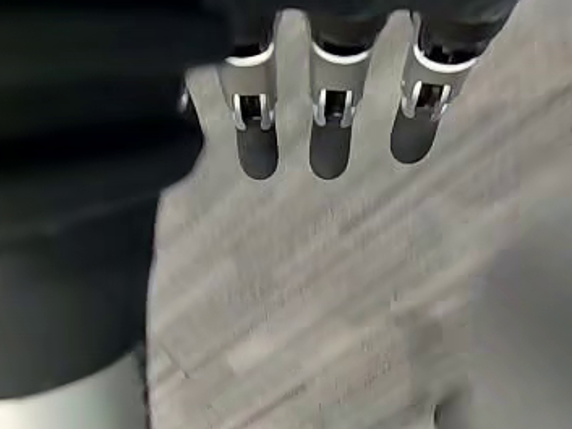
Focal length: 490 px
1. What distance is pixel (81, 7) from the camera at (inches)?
2.0 in
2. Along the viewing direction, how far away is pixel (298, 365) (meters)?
0.677 m
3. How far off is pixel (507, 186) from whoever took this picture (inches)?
22.3 in
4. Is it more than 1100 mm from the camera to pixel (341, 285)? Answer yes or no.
No
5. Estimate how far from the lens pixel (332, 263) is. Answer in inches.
25.0 in
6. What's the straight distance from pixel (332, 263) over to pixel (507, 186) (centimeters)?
22.5 cm
